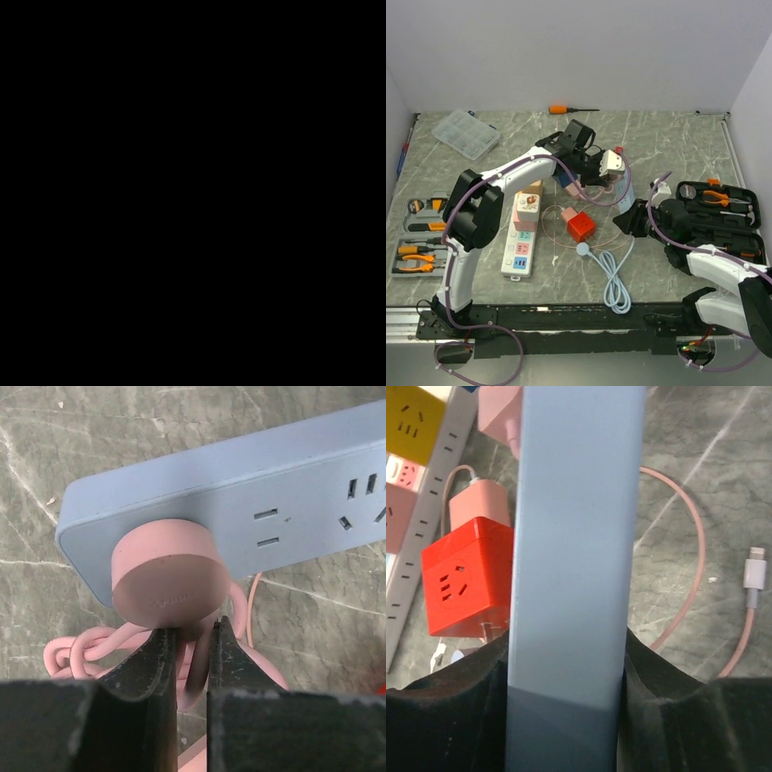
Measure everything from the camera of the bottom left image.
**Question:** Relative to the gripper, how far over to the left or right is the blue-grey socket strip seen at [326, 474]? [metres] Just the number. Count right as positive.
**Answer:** 0.039

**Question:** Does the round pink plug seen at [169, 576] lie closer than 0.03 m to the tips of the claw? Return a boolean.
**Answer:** false

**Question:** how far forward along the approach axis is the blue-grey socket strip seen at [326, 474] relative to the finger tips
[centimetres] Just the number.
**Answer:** 0.8

